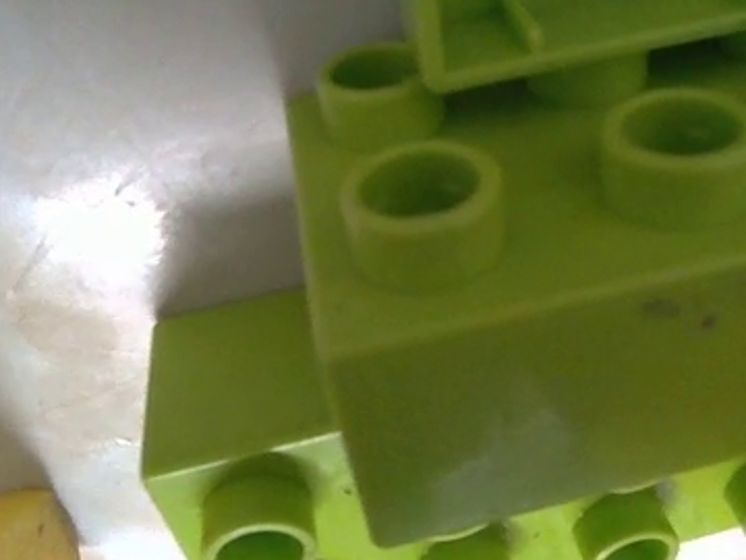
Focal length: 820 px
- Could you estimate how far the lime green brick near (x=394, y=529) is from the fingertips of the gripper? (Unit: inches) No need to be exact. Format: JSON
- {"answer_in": 2}
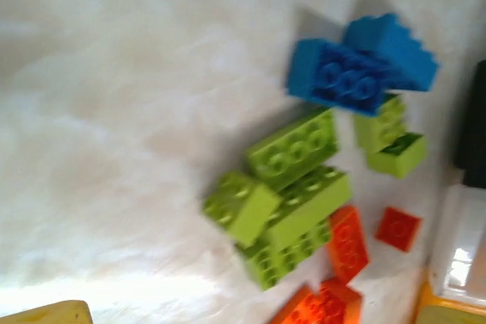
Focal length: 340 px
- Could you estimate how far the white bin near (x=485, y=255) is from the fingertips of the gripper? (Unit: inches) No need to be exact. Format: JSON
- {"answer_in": 17}
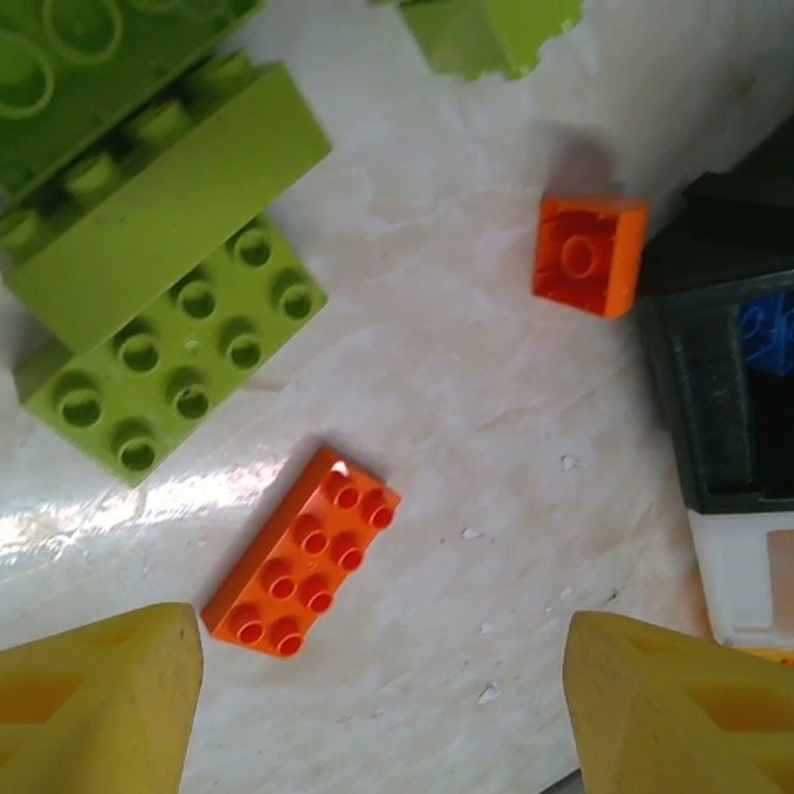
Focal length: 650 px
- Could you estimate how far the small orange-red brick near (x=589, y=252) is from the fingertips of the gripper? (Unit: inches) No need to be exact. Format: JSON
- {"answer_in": 6}
